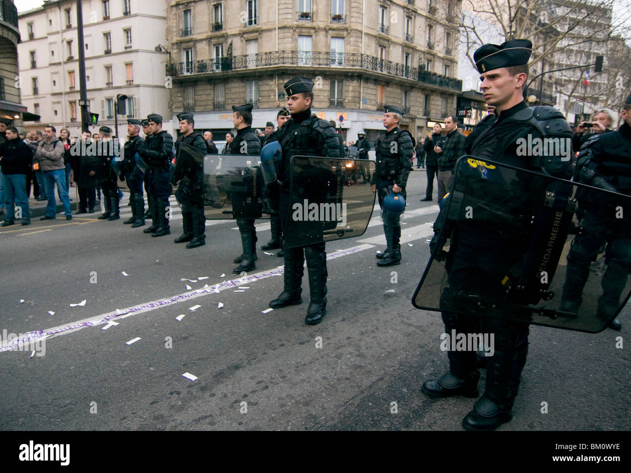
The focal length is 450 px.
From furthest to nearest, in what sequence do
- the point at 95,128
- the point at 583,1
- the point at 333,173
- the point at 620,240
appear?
1. the point at 95,128
2. the point at 583,1
3. the point at 333,173
4. the point at 620,240

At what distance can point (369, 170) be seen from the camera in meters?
4.46

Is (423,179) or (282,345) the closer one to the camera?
(282,345)

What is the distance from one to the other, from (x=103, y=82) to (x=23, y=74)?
13656 millimetres

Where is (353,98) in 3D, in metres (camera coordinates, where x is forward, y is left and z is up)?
(32.75, -2.77, 10.08)

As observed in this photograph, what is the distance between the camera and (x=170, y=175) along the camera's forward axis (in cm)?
794

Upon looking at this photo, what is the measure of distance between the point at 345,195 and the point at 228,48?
33782 mm

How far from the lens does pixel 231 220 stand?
9.47 m

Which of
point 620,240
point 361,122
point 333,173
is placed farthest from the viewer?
point 361,122

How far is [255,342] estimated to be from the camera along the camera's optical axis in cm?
358

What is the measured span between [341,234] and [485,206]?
87.1 inches

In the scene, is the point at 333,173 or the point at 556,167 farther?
the point at 333,173

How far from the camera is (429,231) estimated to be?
8.13 metres

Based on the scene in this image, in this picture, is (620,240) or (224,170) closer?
(620,240)

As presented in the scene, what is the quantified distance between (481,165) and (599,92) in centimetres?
4860

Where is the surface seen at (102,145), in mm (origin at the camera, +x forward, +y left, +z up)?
(9681, 4574, 1962)

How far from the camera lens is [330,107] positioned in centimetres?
3264

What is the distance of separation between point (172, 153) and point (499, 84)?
6.21 meters

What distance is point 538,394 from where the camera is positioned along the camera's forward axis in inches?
111

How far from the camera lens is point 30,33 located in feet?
147

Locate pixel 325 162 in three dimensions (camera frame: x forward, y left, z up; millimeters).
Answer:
(3933, -86, 651)

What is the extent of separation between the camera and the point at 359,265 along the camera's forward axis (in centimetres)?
588

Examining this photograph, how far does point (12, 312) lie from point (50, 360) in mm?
1361
